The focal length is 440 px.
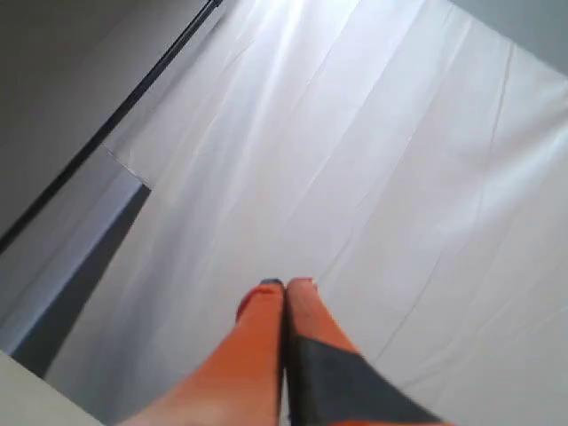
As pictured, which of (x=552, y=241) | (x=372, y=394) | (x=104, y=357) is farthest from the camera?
(x=104, y=357)

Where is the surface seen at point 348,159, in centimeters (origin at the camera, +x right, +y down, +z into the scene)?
(11.8, -6.1, 78.4)

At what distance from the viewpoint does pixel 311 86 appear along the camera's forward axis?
31.29 inches

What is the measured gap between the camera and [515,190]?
75.2 cm

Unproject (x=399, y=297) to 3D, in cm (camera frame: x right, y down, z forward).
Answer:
(20.3, 18.1, 75.9)

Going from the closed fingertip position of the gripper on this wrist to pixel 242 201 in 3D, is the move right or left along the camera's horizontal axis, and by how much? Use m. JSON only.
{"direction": "left", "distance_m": 0.075}

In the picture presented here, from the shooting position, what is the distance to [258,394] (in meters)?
0.066

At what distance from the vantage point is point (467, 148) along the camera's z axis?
0.765m

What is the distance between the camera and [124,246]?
0.822 metres

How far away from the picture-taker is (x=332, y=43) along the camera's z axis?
0.797 meters

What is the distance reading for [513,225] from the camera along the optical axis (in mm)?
747

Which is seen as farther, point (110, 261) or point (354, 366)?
point (110, 261)

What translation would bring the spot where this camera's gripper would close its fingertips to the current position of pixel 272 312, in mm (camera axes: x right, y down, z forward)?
(-4, -6, -25)

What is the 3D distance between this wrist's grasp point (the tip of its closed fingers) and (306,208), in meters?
0.673

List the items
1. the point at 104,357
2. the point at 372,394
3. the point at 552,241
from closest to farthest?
the point at 372,394 → the point at 552,241 → the point at 104,357

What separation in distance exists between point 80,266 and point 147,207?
0.702 feet

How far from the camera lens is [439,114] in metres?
0.772

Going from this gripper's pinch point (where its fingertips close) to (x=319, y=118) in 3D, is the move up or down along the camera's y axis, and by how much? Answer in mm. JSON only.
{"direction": "up", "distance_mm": 168}

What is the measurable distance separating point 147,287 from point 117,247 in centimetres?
9.8

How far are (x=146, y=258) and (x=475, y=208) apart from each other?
597 mm

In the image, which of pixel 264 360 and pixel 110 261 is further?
pixel 110 261

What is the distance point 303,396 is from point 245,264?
2.436 ft

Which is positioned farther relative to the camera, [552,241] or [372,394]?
[552,241]

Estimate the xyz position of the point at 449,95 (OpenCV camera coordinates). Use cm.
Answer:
(29.3, -17.2, 77.2)

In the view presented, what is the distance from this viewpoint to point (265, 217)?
79.9 centimetres

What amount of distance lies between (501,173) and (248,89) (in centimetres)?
47.0

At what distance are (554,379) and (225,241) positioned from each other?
23.25 inches
